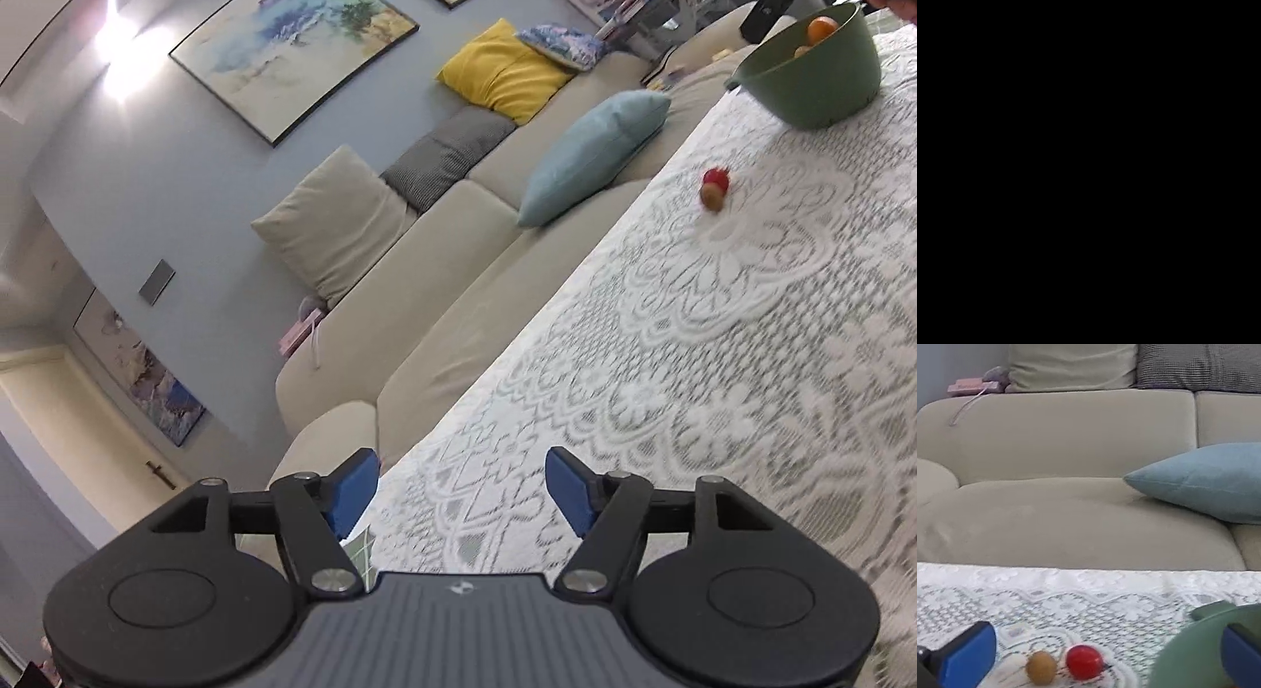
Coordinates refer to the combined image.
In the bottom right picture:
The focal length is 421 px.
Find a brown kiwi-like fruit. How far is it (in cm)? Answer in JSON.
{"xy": [1041, 668], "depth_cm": 31.5}
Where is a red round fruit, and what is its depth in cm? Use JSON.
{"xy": [1084, 662], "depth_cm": 32.1}
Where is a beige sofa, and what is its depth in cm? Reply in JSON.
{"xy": [1059, 499], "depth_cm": 87.6}
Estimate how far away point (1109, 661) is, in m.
0.35
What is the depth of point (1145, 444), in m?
1.24
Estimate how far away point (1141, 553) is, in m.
0.63
